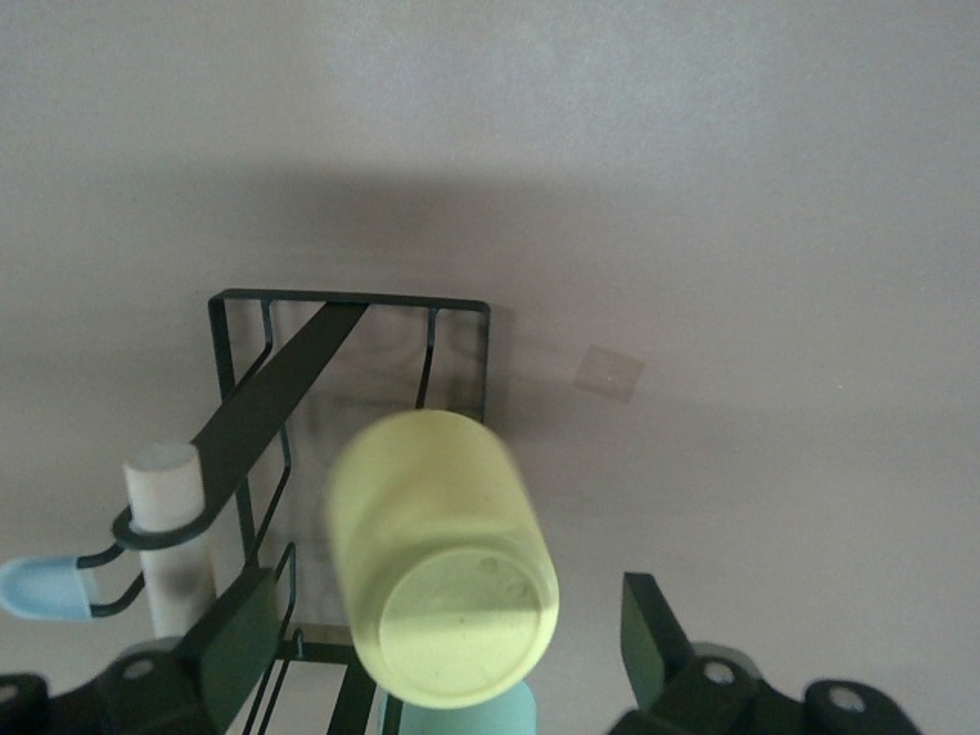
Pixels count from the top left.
From the camera, how far is the yellow tapered plastic cup? Roughly is fine. About 6 in
Does the yellow tapered plastic cup stretch wider than 1.1 in? Yes
